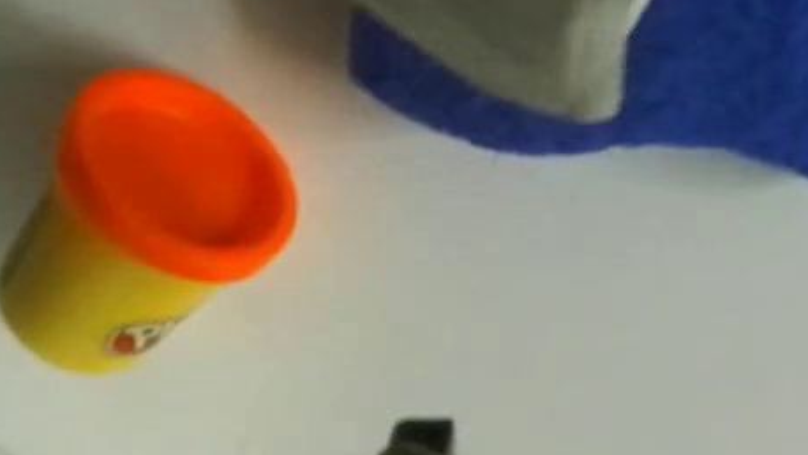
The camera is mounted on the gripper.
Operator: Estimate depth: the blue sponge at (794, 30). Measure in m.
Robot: 0.24 metres
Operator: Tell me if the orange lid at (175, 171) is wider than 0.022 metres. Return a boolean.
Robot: True
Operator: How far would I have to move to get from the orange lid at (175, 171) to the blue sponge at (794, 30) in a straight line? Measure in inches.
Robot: 5 inches
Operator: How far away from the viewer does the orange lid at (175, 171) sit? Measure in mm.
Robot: 265 millimetres
